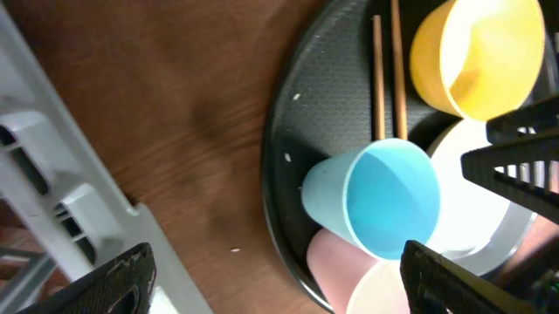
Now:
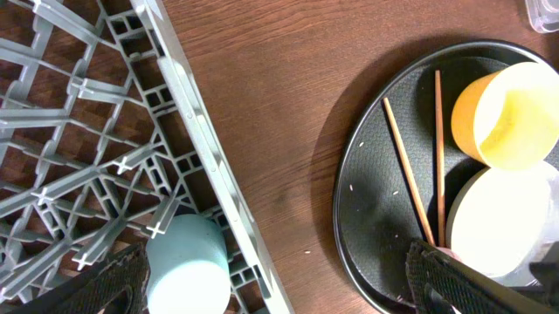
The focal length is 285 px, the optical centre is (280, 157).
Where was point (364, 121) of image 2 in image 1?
[300, 64]
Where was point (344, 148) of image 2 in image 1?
[274, 102]
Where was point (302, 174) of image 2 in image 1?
[215, 142]
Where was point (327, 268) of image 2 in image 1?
[266, 268]
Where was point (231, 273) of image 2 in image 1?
hidden
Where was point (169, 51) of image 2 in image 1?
out of view
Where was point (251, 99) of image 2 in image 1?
[122, 32]
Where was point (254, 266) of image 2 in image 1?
hidden
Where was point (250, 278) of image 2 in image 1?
hidden
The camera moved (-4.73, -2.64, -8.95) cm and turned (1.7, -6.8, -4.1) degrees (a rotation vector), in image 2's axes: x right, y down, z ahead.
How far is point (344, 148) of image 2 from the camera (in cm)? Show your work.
Same point in image 1: (274, 102)
Lens distortion: small
With the camera's turn undone = (274, 102) rotated by (-1.7, 6.8, 4.1) degrees = (311, 111)
Disparity in y = 111 - 148 = -37 px
Pixels from centre = 111 - 157 = -46 px
Depth = (focal length * move down - pixels from centre * move ahead) / disparity = (285 * (-2.64) - (-46) * (-8.95)) / (-37) = (-752.4 - 411.7) / (-37) = -1164.1 / (-37) = 31.5 cm
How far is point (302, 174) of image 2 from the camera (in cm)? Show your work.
Same point in image 1: (215, 142)
Lens distortion: small
With the camera's turn undone = (215, 142) rotated by (-1.7, 6.8, 4.1) degrees = (251, 147)
Disparity in x = 251 - 302 = -51 px
Pixels from centre = 251 - 280 = -29 px
Depth = (focal length * move right - pixels from centre * move ahead) / disparity = (285 * (-4.73) - (-29) * (-8.95)) / (-51) = (-1348.05 - 259.55) / (-51) = -1607.6 / (-51) = 31.5 cm
